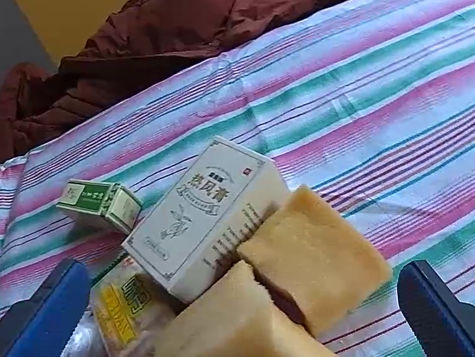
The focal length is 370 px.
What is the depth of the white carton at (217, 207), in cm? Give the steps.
Actual size ≈ 9.5 cm
Opposite edges: (154, 278), (263, 156)
Size in the image = √((263 - 154)² + (278 - 156)²) = 164 px
Distance = focal length · actual size / size in the image = 370 · 9.5 / 164 = 21.4 cm
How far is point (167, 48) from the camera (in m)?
0.481
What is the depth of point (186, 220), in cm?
21.1
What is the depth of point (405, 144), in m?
0.244
